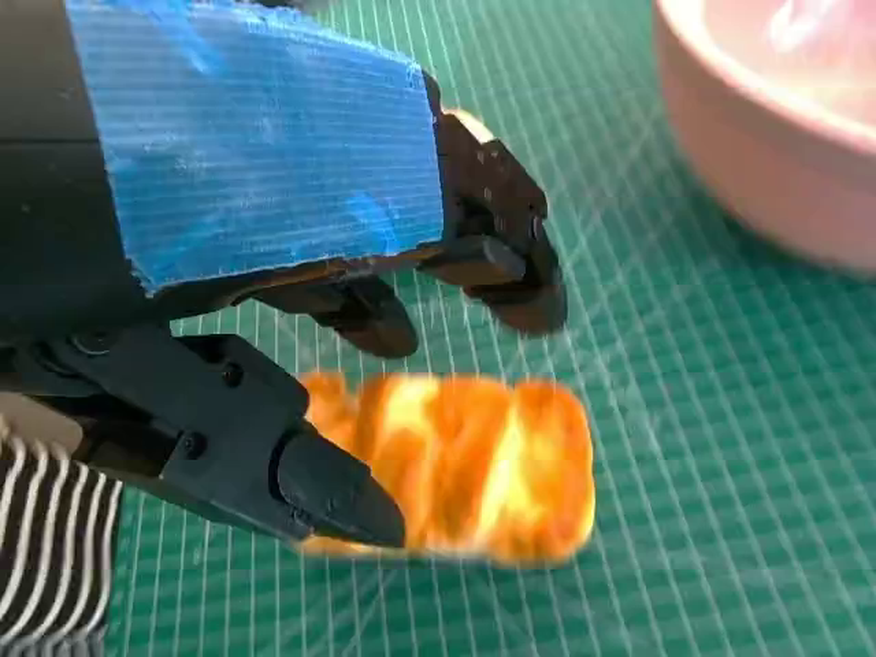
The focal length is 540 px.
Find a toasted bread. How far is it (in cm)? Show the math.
Position in the image: (466, 472)
Opposite edges: (443, 555), (450, 375)
Size in pixels = √((450 − 443)² + (555 − 375)²) = 180 px
True size ≈ 5.5 cm
Depth = focal length × true size / size in pixels = 540 × 5.5 / 180 = 16.5 cm
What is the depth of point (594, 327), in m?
0.22
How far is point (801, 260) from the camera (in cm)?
21.6
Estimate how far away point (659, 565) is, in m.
0.17
